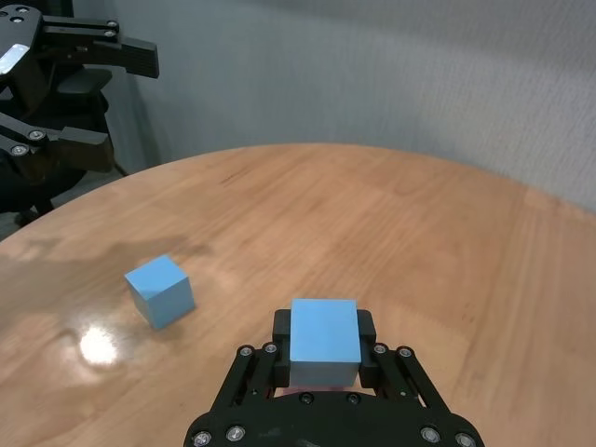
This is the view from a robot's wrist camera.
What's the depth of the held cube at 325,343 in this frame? It's about 14.3 centimetres away.
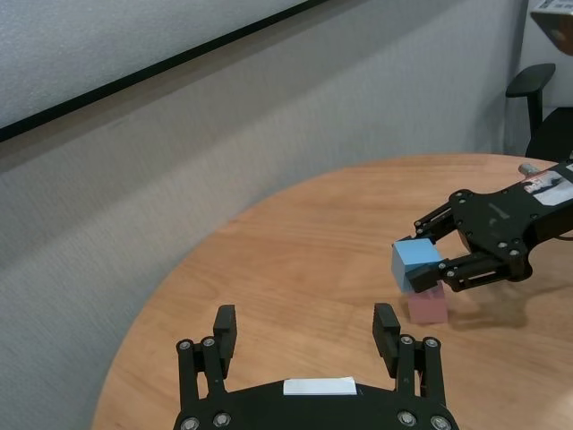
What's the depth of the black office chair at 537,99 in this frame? It's about 106.1 centimetres away.
